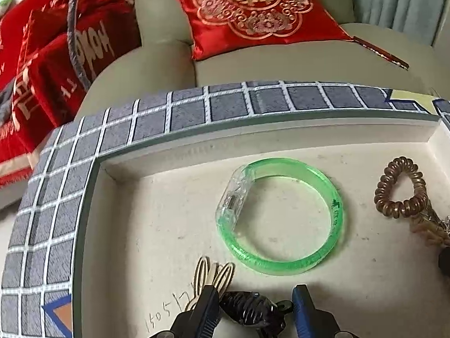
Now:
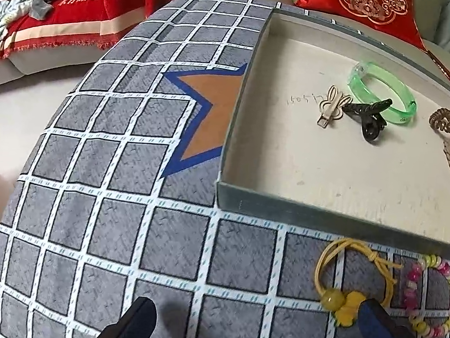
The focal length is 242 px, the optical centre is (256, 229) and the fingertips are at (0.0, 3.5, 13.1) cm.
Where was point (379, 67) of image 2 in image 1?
[270, 158]
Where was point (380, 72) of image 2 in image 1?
[274, 167]
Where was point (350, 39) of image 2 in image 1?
[215, 137]
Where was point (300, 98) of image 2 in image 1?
[160, 313]
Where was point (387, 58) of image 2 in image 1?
[282, 129]
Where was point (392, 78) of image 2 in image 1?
[296, 167]
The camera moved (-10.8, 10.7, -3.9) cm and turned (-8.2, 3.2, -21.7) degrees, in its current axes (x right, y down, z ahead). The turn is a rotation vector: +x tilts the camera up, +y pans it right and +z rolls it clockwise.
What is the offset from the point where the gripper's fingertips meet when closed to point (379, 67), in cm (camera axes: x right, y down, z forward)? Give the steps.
Same point in image 1: (270, 158)
Lens distortion: too large to triangulate
Estimated depth: about 18.4 cm
Right of the camera: about 12.8 cm
Down from the camera: about -16.8 cm
From the fingertips = (right, down, depth) - fingertips = (12.8, -16.8, 18.4) - (0.0, 3.5, 13.1) = (12.8, -20.3, 5.3) cm
Would the fingertips close on that exact spot? no
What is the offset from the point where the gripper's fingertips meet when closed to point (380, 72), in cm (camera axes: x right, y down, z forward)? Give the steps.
Same point in image 1: (274, 167)
Lens distortion: too large to triangulate
Estimated depth: about 18.7 cm
Right of the camera: about 12.9 cm
Down from the camera: about -16.3 cm
From the fingertips = (right, down, depth) - fingertips = (12.9, -16.3, 18.7) - (0.0, 3.5, 13.1) = (12.9, -19.8, 5.6) cm
Would the fingertips close on that exact spot? no
